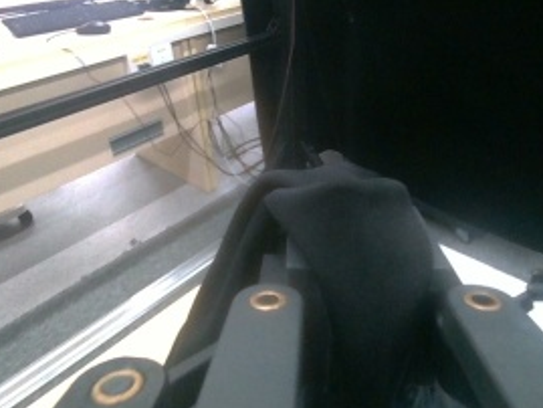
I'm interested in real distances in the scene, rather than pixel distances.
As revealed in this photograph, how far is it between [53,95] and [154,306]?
2.345 ft

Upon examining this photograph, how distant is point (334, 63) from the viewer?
163.8 centimetres

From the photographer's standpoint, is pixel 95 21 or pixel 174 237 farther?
pixel 174 237

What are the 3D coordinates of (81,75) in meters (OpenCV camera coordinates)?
(-0.577, -0.392, 1.387)

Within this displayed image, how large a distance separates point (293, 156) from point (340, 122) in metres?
0.241

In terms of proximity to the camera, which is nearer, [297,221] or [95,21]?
[297,221]

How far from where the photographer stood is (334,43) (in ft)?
5.222

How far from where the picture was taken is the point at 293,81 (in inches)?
61.86

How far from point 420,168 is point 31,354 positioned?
1419 millimetres

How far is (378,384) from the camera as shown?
7.6cm

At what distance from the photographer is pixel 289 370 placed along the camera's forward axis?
0.183 ft

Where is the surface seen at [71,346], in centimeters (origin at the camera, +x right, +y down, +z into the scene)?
(-58.9, 42.3, 134.0)

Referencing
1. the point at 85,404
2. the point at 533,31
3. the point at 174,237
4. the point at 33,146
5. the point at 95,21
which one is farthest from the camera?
the point at 174,237

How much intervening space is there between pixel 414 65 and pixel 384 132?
0.291 meters

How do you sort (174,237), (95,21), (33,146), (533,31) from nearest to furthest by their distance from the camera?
(533,31) < (33,146) < (95,21) < (174,237)

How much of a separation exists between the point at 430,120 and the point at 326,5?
53.9cm

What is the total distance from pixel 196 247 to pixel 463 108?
107.3 centimetres

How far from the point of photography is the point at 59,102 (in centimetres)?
108.0

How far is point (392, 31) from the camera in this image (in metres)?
1.438

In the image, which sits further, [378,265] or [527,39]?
[527,39]

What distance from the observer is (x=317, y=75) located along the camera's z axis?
1654 mm

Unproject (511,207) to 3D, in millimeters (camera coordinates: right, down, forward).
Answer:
(807, 10, 1408)

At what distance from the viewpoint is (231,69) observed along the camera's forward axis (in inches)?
69.31
